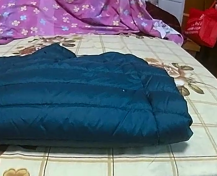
the point at (x=80, y=159) range from camera (centimeters) = 32.3
depth to the jacket near (x=55, y=103) (centimeters) = 32.0
the jacket near (x=55, y=103) ↔ the point at (x=194, y=51) distance (centimeters) = 122.3
the point at (x=141, y=80) vs the point at (x=78, y=24) farther = point at (x=78, y=24)
the point at (x=202, y=5)/the point at (x=75, y=61) farther from lens = point at (x=202, y=5)
the point at (x=194, y=51) depth from viewpoint (centimeters) = 128.1
depth of the point at (x=195, y=0) (centimeters) = 138.2
